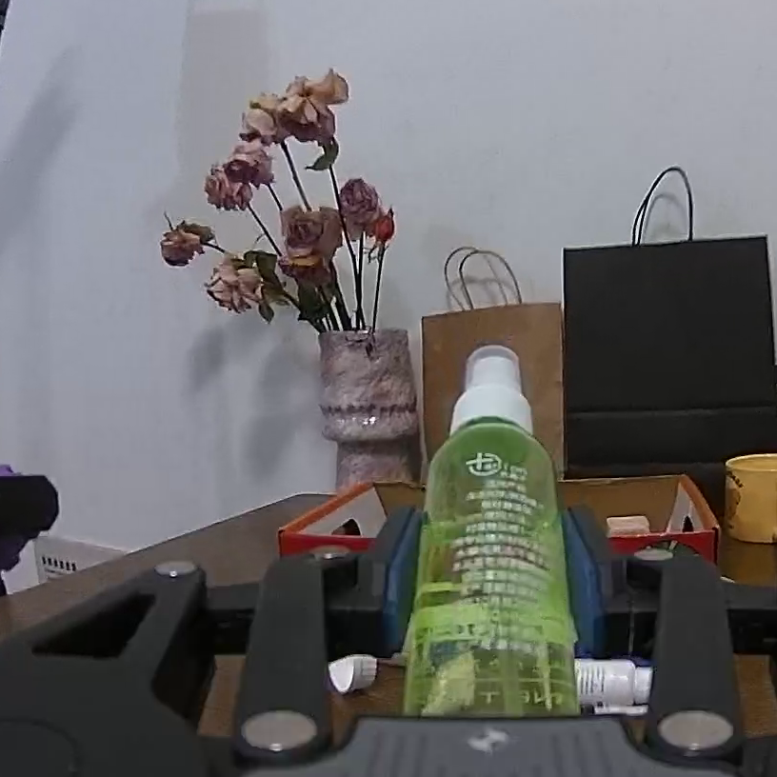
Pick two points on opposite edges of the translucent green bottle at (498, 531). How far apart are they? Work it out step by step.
Actual size ≈ 2.7 cm
Endpoints: (422, 531), (561, 531)
Size in pixels = 561 - 422 = 139 px
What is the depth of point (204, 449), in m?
1.15
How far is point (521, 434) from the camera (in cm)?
15.6
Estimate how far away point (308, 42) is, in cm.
108.0
